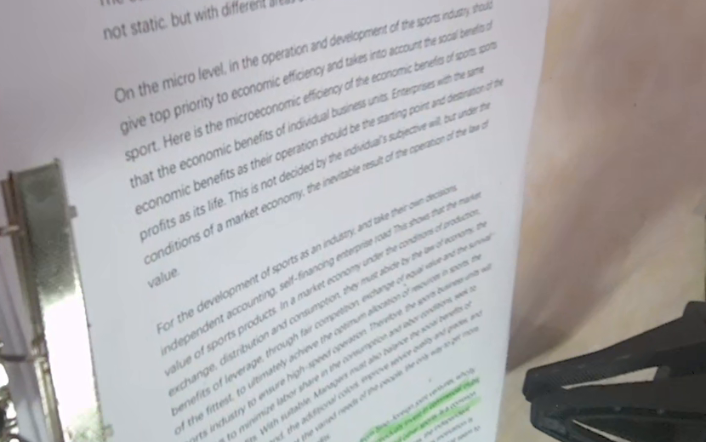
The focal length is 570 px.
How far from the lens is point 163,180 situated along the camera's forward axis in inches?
5.41

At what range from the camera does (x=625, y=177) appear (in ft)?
1.156

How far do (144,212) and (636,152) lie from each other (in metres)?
0.300

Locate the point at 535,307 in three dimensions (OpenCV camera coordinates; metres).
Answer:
(0.087, 0.041, 0.317)

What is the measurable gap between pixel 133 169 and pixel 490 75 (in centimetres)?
14.3

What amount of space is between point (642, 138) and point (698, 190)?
12.2 centimetres

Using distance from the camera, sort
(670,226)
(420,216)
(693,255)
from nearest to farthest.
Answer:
(420,216), (670,226), (693,255)

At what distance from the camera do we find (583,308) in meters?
0.359

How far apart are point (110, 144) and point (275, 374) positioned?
94 millimetres

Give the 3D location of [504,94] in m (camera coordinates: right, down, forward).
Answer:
(0.054, -0.045, 0.235)

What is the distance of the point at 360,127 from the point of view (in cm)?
18.6

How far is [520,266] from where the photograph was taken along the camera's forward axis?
291 mm

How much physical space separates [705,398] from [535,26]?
15.7 cm

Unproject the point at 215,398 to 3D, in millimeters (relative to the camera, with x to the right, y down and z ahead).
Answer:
(-43, 51, 170)

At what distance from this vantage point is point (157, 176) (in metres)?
0.136

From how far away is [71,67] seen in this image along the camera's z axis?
114 mm

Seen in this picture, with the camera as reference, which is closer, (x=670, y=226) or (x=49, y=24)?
(x=49, y=24)

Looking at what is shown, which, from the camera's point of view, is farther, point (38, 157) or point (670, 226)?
point (670, 226)

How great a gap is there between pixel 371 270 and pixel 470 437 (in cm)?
13.2

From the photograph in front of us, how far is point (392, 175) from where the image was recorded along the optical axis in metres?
0.202

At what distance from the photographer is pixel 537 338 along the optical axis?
32.8 centimetres

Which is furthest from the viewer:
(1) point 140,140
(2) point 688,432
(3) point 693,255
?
(3) point 693,255

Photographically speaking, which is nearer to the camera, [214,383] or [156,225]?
[156,225]
